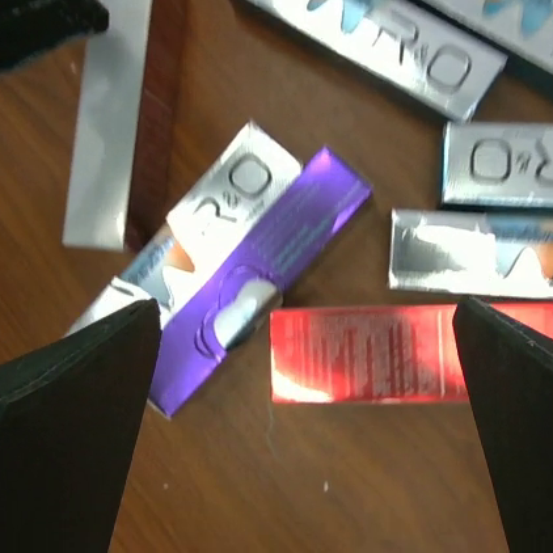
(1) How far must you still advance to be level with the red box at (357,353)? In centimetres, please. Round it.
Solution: ~7 centimetres.
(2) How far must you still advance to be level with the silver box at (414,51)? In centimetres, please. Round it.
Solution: ~21 centimetres.
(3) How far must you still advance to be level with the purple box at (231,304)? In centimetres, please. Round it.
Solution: ~9 centimetres.
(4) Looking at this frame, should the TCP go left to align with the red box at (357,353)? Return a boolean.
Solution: False
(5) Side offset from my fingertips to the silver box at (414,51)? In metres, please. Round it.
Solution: 0.06 metres right.
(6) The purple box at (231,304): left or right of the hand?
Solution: Left.
